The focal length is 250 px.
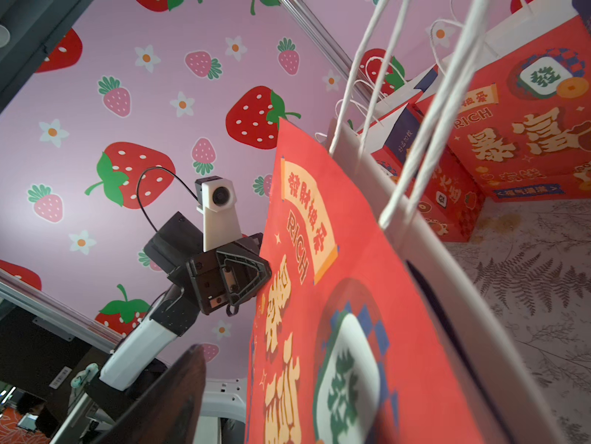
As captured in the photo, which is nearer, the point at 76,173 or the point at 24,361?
the point at 76,173

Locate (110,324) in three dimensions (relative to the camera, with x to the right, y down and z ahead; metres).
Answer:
(-0.528, 0.271, 0.716)

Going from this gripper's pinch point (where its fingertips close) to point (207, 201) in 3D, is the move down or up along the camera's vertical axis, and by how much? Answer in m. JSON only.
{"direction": "up", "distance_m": 0.071}

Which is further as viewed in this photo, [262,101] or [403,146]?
[262,101]

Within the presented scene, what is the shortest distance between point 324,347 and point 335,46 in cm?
84.7

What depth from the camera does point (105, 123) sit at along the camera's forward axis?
25.54 inches

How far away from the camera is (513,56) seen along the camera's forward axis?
29.8 centimetres

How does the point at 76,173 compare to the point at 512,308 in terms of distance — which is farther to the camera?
the point at 76,173

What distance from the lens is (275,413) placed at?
154mm

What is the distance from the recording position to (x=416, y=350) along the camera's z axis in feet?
0.204

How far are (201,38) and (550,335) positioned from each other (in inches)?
36.36

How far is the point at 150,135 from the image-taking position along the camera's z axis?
67.9 cm

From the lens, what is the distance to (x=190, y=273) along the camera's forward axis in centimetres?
29.5

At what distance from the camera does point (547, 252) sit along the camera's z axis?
15.34 inches

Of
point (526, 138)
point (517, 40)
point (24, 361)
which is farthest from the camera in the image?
point (24, 361)

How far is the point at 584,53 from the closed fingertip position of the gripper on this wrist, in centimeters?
41.3

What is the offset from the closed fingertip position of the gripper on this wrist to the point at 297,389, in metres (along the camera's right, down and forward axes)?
(0.000, 0.031, 0.033)

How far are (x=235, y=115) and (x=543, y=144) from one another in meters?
0.678

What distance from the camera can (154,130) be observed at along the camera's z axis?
0.679 metres

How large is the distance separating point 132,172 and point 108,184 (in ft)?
0.220

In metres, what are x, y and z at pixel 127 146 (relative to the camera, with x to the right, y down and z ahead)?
(-0.451, -0.191, 0.669)

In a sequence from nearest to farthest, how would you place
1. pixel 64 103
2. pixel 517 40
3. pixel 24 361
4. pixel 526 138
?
pixel 517 40, pixel 526 138, pixel 64 103, pixel 24 361

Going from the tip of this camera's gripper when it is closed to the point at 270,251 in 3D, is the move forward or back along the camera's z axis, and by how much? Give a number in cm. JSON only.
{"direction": "forward", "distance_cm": 14.9}

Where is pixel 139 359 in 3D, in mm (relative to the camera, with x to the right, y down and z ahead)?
(-262, 213, 421)

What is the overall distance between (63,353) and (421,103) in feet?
3.684

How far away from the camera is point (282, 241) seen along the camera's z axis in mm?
200

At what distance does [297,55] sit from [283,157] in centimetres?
68.6
